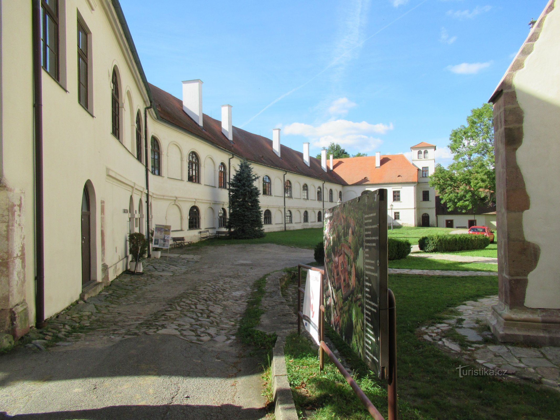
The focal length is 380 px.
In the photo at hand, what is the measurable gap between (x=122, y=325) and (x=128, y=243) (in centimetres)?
678

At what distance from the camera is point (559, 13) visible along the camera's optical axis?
532cm

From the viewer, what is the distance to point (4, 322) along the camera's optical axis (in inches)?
185

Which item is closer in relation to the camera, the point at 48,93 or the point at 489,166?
the point at 48,93

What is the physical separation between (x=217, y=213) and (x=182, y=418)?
24.6m

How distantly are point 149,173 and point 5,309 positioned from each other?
47.8 ft

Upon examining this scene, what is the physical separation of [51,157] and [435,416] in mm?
6285

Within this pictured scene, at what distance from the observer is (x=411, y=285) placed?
9938 millimetres

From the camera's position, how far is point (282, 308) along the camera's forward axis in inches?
299

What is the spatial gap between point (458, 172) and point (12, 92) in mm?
43590

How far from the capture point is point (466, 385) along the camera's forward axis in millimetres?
3947

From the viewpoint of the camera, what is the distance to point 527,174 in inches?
209

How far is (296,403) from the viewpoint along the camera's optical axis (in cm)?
352

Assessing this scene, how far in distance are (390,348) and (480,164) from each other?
42.8 metres

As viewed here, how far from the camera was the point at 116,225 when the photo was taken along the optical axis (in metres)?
10.9

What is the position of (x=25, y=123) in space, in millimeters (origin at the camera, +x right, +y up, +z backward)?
(-3524, 1203, -5293)

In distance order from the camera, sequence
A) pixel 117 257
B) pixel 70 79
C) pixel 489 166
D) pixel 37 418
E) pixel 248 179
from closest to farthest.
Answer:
1. pixel 37 418
2. pixel 70 79
3. pixel 117 257
4. pixel 248 179
5. pixel 489 166

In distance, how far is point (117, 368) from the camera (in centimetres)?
431

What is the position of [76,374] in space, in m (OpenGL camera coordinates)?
(-2.22, -1.80, -4.17)

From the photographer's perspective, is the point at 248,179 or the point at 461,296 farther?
the point at 248,179

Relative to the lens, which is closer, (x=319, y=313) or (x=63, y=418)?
(x=63, y=418)

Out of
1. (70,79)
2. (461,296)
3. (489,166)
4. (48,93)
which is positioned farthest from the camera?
(489,166)

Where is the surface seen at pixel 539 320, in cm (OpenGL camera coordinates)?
(348, -148, -513)
